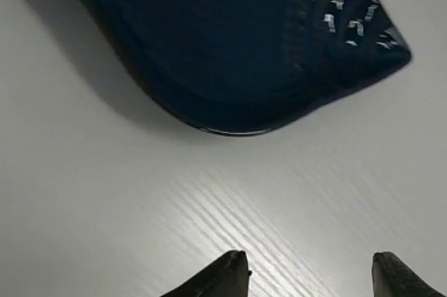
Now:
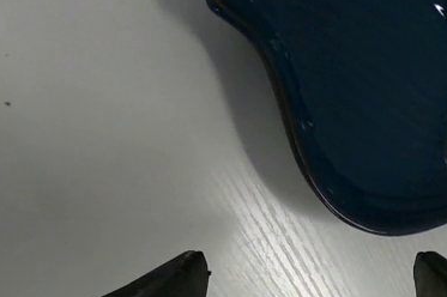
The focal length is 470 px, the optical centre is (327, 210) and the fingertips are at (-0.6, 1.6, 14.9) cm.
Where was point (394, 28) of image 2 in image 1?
out of view
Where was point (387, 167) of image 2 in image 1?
[238, 78]
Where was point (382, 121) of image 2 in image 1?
[223, 38]
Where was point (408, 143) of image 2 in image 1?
[254, 54]
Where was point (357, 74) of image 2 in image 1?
out of view
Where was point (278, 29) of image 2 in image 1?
out of view
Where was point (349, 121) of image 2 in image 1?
[187, 42]
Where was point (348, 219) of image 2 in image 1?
[208, 129]
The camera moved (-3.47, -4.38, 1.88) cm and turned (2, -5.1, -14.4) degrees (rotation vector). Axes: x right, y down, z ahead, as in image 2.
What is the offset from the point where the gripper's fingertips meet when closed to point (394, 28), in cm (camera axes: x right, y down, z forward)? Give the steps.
Same point in image 1: out of view, so can't triangulate
Depth ≈ 21.5 cm
Right of the camera = (x - centre x) · depth / focal length = (394 - 327) · 21.5 / 470 = 3.1 cm
Down from the camera = (y - centre y) · depth / focal length = (28 - 210) · 21.5 / 470 = -8.3 cm
From the fingertips = (right, down, depth) - fingertips = (3.1, -8.3, 21.5) - (-0.6, 1.6, 14.9) = (3.7, -9.9, 6.6) cm
Between the fingers? no
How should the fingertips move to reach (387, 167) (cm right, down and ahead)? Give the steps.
Same point in image 1: (238, 78)
Lens distortion: small
Without the rotation = (238, 78) rotated by (-2, 5.1, 14.4) degrees = (314, 84)
Parallax in y = 84 - 167 = -83 px
Pixels from centre = 84 - 210 = -126 px
Depth = (focal length · move down - pixels from centre · move ahead) / parallax = (470 · (-4.38) - (-126) · 1.88) / (-83) = (-2058.6 - (-236.88)) / (-83) = -1821.72 / (-83) = 21.9 cm
Right of the camera = (x - centre x) · depth / focal length = (387 - 327) · 21.9 / 470 = 2.8 cm
Down from the camera = (y - centre y) · depth / focal length = (167 - 210) · 21.9 / 470 = -2.0 cm
From the fingertips = (right, down, depth) - fingertips = (2.8, -2.0, 21.9) - (-0.6, 1.6, 14.9) = (3.4, -3.6, 7.0) cm
Between the fingers? no
